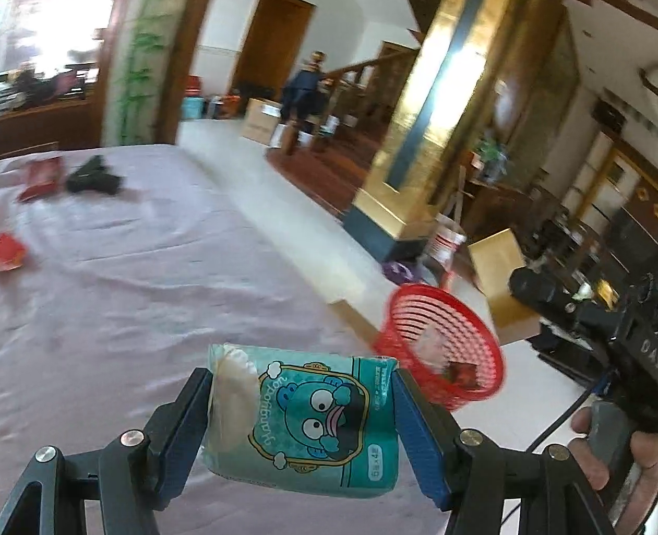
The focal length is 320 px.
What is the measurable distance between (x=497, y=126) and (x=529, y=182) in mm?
1743

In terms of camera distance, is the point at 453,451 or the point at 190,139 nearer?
the point at 453,451

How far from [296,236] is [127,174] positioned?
159.8cm

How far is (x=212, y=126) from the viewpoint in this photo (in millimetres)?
3501

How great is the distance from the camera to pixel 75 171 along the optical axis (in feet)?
1.403

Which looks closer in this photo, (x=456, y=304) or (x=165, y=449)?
(x=165, y=449)

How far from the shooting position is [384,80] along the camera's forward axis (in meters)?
3.139

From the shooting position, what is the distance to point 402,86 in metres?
3.228

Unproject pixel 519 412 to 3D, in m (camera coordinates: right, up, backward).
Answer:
(1.191, -0.846, -1.562)

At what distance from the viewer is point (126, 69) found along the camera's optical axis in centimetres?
71.9

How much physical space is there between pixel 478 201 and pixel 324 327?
252.0 cm

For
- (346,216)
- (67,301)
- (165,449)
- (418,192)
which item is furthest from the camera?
(346,216)

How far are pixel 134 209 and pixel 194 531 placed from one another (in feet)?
1.474

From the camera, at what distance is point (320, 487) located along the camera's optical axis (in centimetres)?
8.7

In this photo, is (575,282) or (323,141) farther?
(323,141)

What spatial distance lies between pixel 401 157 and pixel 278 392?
6.730 ft

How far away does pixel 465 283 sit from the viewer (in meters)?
2.495

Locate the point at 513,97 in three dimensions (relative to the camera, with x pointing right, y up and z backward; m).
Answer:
(1.695, 1.552, -2.259)

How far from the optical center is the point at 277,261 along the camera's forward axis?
44.2cm

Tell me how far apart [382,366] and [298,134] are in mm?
3292

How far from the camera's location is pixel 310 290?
416mm

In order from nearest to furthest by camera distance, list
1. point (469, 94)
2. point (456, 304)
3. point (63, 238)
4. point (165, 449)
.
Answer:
point (165, 449)
point (63, 238)
point (456, 304)
point (469, 94)

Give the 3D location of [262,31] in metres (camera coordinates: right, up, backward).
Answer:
(-0.880, 3.524, -3.741)
